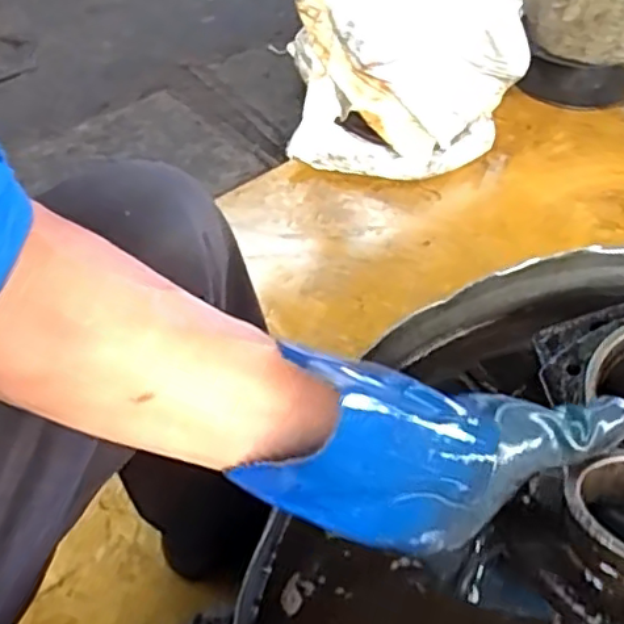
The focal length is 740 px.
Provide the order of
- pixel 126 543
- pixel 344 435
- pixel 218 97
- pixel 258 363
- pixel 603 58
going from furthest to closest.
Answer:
pixel 218 97, pixel 603 58, pixel 126 543, pixel 258 363, pixel 344 435

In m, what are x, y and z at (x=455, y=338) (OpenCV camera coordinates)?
(0.117, 0.018, 0.607)

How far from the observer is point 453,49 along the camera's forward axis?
1.317m

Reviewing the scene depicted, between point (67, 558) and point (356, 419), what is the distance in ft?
2.192

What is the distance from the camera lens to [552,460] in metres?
0.399

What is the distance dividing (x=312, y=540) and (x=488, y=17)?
116.4 cm

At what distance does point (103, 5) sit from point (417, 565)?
5.299 feet

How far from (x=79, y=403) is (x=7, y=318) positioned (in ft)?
0.183

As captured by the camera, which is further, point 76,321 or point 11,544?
point 11,544

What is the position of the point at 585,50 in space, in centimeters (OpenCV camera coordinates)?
(53.0, -50.6, 133.6)

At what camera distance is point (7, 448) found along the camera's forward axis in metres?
0.448

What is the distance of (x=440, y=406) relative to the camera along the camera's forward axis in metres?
0.394

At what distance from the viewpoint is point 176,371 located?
0.391m

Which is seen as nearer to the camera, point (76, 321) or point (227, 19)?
point (76, 321)

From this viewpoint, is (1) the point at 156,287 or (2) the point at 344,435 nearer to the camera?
(2) the point at 344,435

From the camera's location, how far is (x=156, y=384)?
0.391 m

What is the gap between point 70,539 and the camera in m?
0.925

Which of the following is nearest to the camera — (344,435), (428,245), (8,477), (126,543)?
(344,435)

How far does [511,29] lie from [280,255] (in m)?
0.662

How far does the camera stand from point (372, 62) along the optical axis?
130.0 centimetres

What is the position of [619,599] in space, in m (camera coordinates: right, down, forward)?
(0.133, 0.120, 0.338)

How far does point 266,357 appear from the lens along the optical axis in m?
0.394

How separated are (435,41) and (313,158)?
12.61 inches
